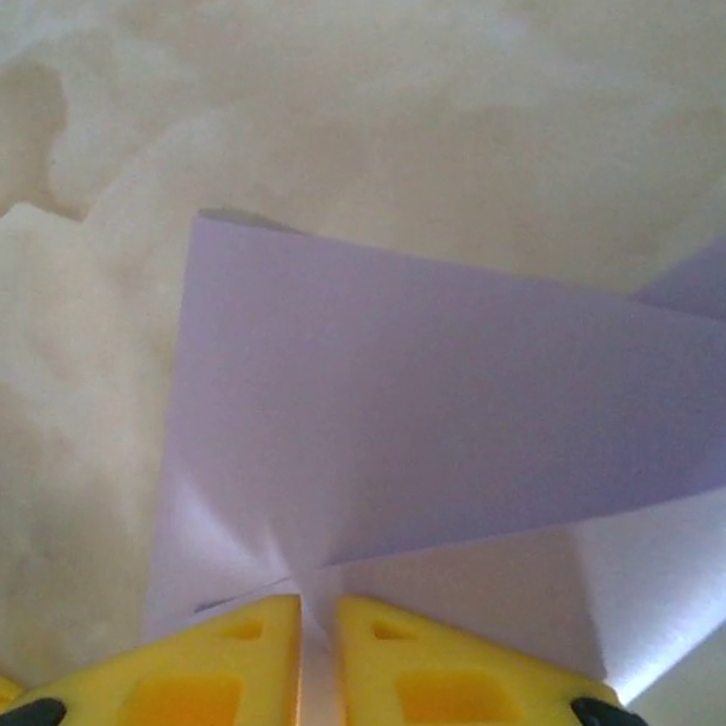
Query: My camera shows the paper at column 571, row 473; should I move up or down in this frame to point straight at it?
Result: Up.
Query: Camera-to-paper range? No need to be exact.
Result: 72 mm.
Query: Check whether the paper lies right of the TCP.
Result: Yes.
